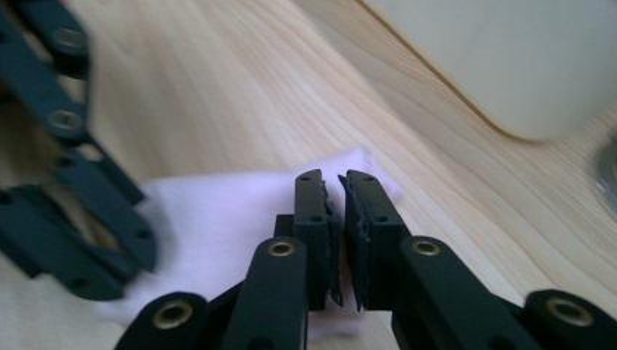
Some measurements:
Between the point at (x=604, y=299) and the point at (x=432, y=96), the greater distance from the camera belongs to the point at (x=432, y=96).
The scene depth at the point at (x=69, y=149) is 0.09 meters.
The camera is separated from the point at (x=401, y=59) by 0.19 meters.
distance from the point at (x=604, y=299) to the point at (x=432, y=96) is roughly 0.12 meters
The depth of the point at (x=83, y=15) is 0.19 meters.
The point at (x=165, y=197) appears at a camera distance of 0.10 meters.
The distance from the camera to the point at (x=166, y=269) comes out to 0.09 meters.
